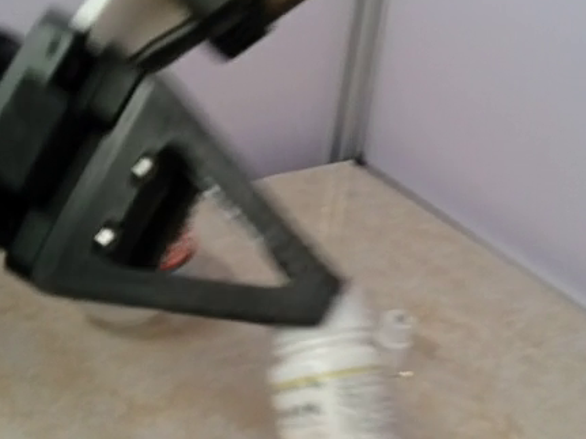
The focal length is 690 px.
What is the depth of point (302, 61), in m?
0.863
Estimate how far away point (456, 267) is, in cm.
72.2
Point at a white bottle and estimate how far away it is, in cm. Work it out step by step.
Pixel: (328, 378)
Edge pixels: (275, 410), (390, 387)
Span in pixels = sqrt((390 - 275)^2 + (410 - 387)^2) = 117 px
Real span: about 3.3 cm
Distance from the camera = focal length * real span / span in pixels = 690 * 3.3 / 117 = 19.5 cm
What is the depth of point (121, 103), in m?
0.178
